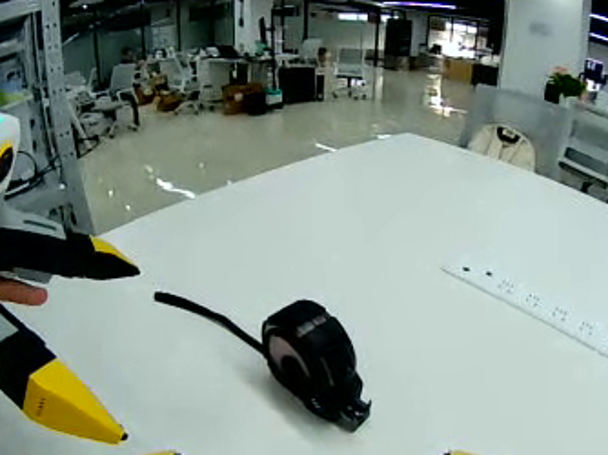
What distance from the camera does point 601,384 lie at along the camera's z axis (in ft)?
0.983

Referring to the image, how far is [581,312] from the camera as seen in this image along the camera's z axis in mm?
406

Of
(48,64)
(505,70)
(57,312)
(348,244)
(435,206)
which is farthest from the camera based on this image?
(505,70)

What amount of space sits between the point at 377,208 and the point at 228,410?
17.49 inches

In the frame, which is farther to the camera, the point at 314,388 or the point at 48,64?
the point at 48,64

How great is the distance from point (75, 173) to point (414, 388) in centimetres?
97.6

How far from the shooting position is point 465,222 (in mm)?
614

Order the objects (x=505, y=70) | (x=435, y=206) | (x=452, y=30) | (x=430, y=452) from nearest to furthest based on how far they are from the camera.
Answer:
(x=430, y=452), (x=435, y=206), (x=505, y=70), (x=452, y=30)

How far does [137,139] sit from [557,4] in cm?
566.7

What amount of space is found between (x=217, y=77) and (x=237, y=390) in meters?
5.189

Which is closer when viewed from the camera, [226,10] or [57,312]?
[57,312]

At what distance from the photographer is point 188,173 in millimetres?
2950

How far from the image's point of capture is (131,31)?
5.387m

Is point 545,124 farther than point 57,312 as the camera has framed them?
Yes

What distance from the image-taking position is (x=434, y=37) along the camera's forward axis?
5.469 m

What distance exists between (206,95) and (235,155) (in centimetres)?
215.7

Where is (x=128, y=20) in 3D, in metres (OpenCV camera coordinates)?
(-2.904, -3.526, 5.299)

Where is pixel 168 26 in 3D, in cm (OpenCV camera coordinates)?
(-222.6, -337.9, 549.1)

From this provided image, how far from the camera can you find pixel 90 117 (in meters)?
4.029

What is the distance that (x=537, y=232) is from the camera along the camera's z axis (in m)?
0.595

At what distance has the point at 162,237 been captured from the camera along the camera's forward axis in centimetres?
57.6

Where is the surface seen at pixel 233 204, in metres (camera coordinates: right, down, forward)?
(-0.122, -0.041, 0.668)

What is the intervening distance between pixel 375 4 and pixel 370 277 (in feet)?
19.961
